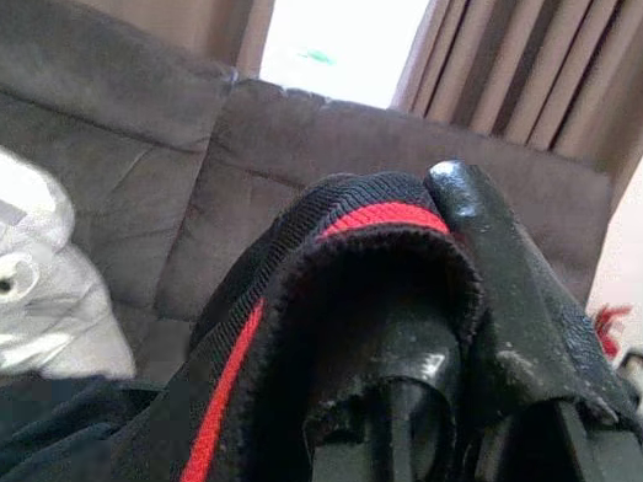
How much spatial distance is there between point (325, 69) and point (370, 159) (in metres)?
0.40

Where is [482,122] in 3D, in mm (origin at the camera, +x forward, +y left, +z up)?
(1177, -389, 286)

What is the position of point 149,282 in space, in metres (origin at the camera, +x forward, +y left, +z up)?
(0.967, 0.324, -0.077)

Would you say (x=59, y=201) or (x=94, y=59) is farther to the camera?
(x=94, y=59)

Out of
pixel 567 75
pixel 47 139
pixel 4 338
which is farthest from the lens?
pixel 567 75

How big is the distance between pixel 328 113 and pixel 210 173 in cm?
26.1

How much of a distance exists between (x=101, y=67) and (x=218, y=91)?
214 mm

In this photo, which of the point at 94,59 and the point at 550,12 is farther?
the point at 550,12

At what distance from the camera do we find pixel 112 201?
937 millimetres

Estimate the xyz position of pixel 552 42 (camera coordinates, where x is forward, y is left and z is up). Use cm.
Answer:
(109.5, -52.9, 45.4)

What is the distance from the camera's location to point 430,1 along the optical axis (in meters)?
1.15

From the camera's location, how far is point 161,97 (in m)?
0.95

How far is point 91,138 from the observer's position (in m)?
0.94

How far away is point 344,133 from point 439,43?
0.40 m

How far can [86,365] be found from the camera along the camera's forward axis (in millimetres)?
734

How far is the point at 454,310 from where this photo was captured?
0.200 feet

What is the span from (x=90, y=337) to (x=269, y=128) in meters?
0.49

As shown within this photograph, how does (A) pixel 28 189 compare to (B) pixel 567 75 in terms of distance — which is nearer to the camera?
(A) pixel 28 189

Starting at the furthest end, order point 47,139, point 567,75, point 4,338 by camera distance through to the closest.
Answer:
point 567,75 → point 47,139 → point 4,338

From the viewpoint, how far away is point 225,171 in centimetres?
98.3

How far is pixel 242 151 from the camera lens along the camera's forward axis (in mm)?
979

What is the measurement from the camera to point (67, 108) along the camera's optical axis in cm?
93.6

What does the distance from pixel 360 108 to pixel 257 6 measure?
0.38 metres
